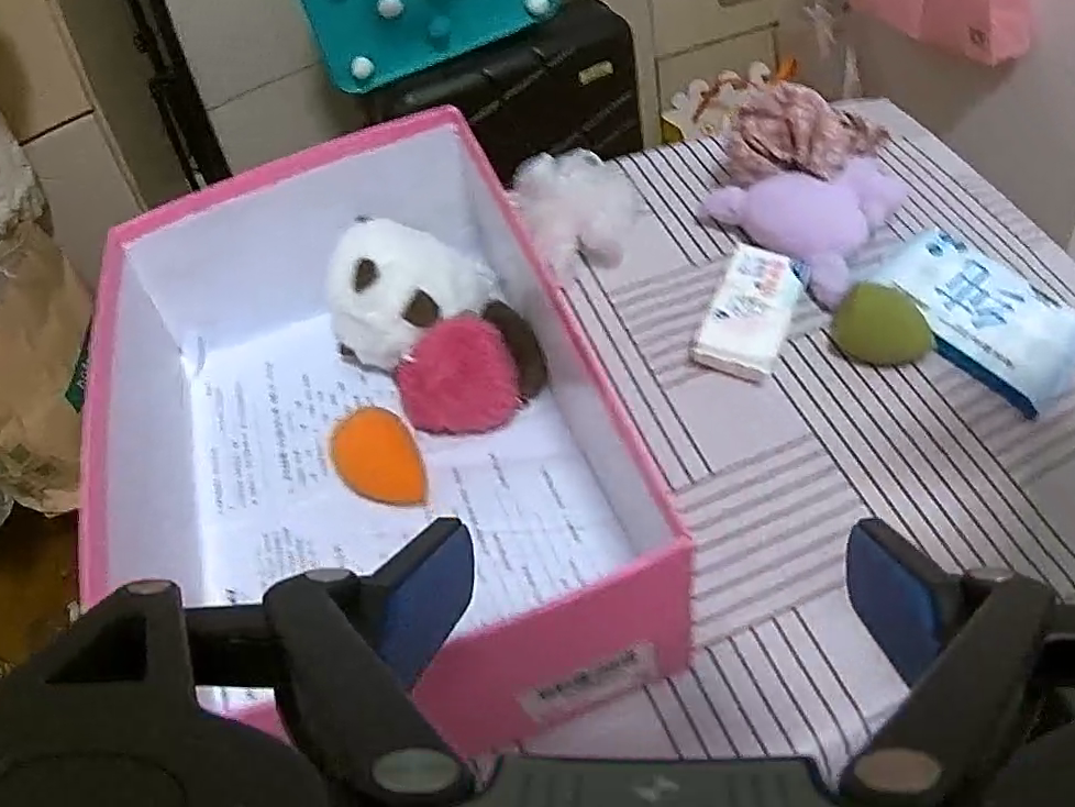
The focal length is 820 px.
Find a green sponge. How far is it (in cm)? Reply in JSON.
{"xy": [877, 325], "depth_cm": 39.6}
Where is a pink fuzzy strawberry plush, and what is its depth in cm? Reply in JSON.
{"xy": [456, 380], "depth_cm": 36.8}
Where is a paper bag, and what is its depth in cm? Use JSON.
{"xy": [11, 415], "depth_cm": 79.3}
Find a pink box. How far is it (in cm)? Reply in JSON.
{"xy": [218, 380], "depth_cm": 42.4}
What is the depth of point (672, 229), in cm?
49.4
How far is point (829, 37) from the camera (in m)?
1.290
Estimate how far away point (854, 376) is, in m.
0.409
